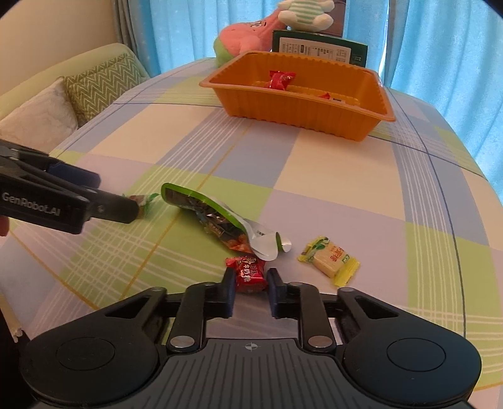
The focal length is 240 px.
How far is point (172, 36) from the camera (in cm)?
94.0
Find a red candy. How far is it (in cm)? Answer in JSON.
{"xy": [248, 272], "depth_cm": 14.4}
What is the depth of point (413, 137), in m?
0.329
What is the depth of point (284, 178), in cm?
24.8
